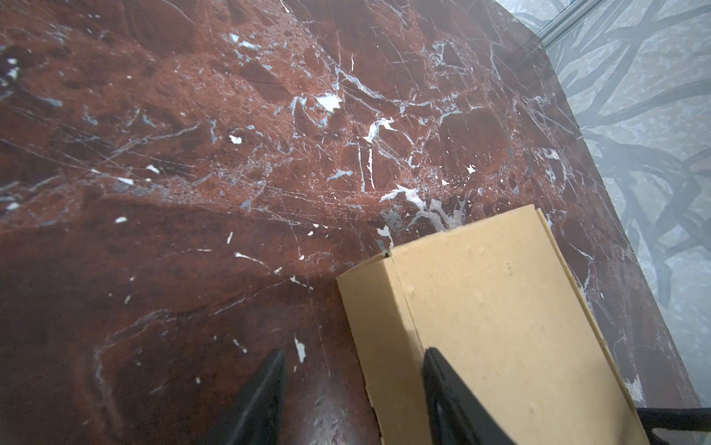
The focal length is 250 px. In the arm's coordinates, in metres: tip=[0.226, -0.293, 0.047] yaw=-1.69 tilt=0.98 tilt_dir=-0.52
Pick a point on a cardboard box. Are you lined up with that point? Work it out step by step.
Cardboard box: pixel (475, 291)
Where the gripper would land if lowered vertically: (315, 355)
Gap right in the image ≈ 0.061 m
Gap up in the image ≈ 0.026 m
Image right, in the arm's axes = (cos(yaw), sin(yaw)) = (cos(-1.69), sin(-1.69)) = (-0.119, -0.993)
Image up, in the arm's axes = (-sin(yaw), cos(yaw)) = (0.993, -0.119)
Move = gap right × image right + gap up × image up = 0.061 × (-0.119, -0.993) + 0.026 × (0.993, -0.119) = (0.019, -0.064) m
New position = tip + move = (0.226, -0.293) + (0.019, -0.064) = (0.245, -0.357) m
Distance to move = √(0.019² + (-0.064)²) = 0.067 m
Lined up (within 0.02 m)? 0.067 ≥ 0.02, so no
